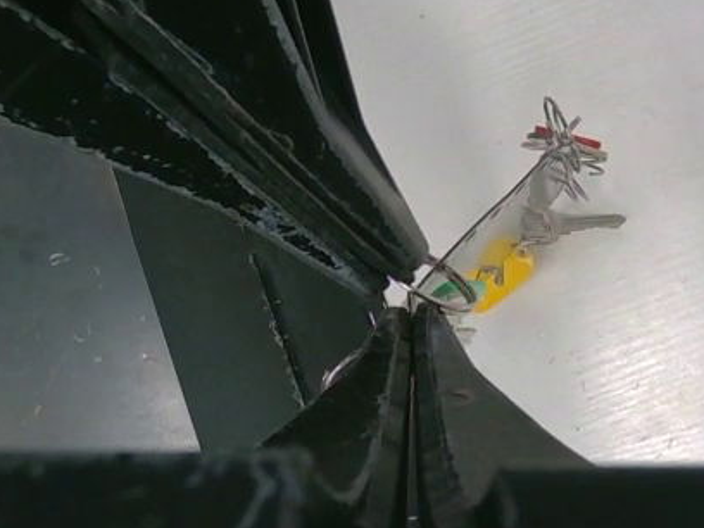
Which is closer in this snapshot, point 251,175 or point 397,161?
point 251,175

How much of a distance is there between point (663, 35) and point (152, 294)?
0.299 m

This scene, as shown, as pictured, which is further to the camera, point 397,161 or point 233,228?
point 233,228

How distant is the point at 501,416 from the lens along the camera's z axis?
89mm

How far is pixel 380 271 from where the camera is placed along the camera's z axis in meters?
0.136

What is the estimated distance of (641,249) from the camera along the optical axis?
0.344 m

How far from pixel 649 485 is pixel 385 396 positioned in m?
0.066

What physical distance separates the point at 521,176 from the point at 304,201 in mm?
260

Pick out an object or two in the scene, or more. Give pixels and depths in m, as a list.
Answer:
- yellow tag [499,275]: 0.364 m

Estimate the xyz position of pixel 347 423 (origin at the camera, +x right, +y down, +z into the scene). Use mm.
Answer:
(0, 18, 88)

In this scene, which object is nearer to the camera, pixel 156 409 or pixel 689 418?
pixel 689 418

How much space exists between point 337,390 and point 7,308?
16.06 inches

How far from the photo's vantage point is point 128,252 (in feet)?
1.408

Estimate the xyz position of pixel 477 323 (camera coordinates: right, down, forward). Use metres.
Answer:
(0.063, 0.030, 0.370)

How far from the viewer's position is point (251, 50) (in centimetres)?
9.9

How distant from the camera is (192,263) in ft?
1.364

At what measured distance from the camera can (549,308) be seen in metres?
0.358

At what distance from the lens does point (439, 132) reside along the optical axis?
0.372 metres
